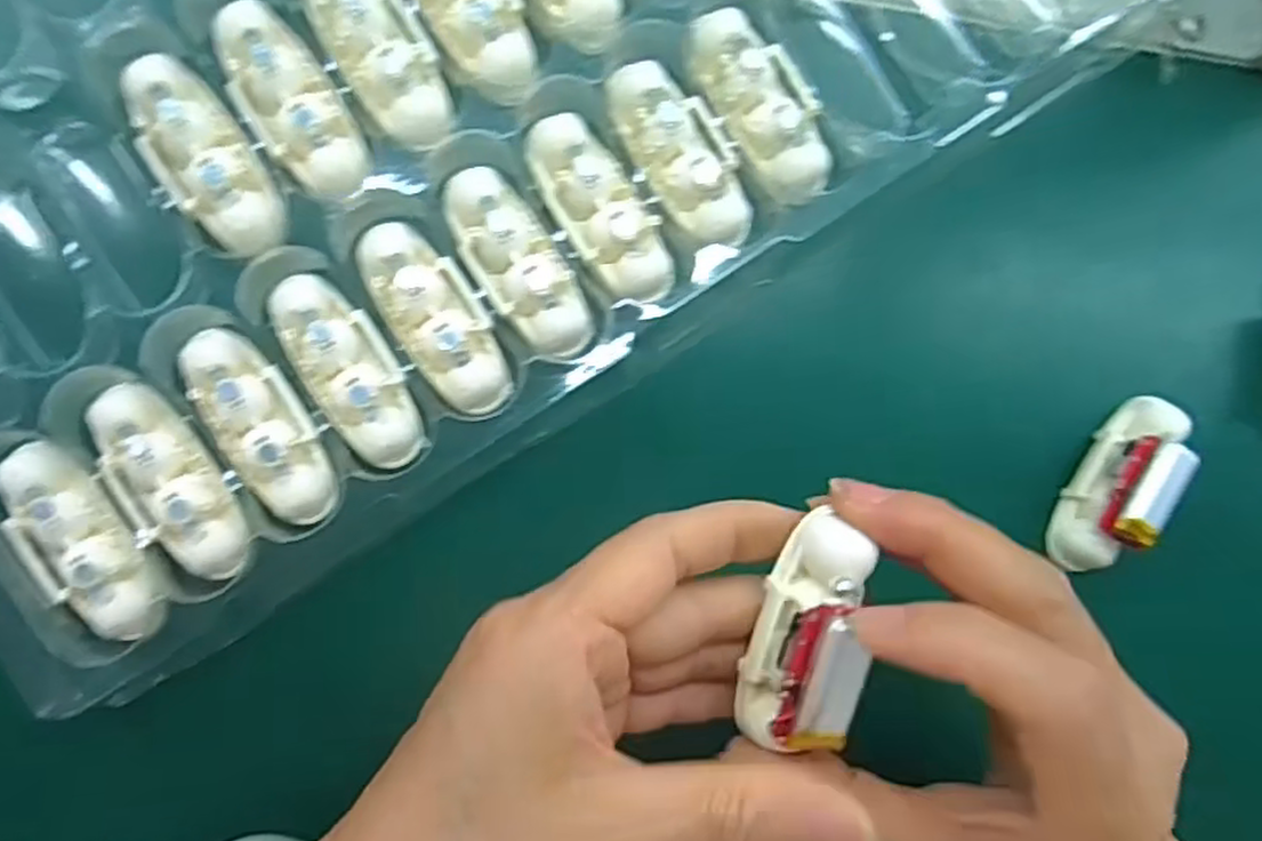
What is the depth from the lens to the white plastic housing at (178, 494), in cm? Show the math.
Opposite edges: (107, 388), (235, 579)
Actual span across the line of sight ≈ 6.8 cm
Apparent span = √((235 - 107)² + (579 - 388)²) = 230 px
Focal length ≈ 820 px
Depth = focal length · actual span / apparent span = 820 · 6.8 / 230 = 24.2 cm
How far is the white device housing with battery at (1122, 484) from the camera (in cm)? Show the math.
Opposite edges: (1173, 403), (1072, 573)
Actual span across the line of sight ≈ 6.5 cm
Apparent span = √((1173 - 1072)² + (573 - 403)²) = 198 px
Depth = focal length · actual span / apparent span = 820 · 6.5 / 198 = 26.9 cm
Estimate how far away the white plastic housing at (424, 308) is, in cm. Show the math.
Opposite edges: (374, 225), (495, 412)
Actual span across the line of sight ≈ 6.7 cm
Apparent span = √((495 - 374)² + (412 - 225)²) = 223 px
Depth = focal length · actual span / apparent span = 820 · 6.7 / 223 = 24.6 cm
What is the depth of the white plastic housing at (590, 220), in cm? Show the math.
Opposite edges: (541, 119), (658, 300)
Actual span across the line of sight ≈ 6.6 cm
Apparent span = √((658 - 541)² + (300 - 119)²) = 216 px
Depth = focal length · actual span / apparent span = 820 · 6.6 / 216 = 25.1 cm
